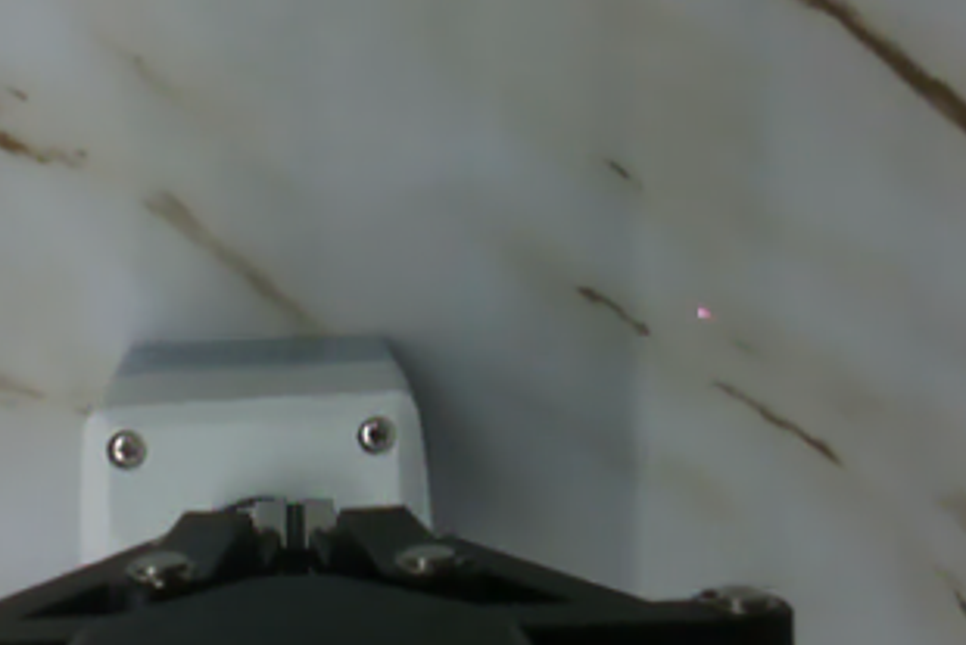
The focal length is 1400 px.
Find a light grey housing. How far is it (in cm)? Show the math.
Position in the image: (247, 431)
Edges: (81, 454), (419, 419)
Size in the image = sqrt((419 - 81)^2 + (454 - 419)^2) = 340 px
Actual size: about 6.9 cm
Distance from the camera = focal length * actual size / size in the image = 1400 * 6.9 / 340 = 28.4 cm
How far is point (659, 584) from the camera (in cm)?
36.0
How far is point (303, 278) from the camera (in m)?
0.355
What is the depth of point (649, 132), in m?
0.357
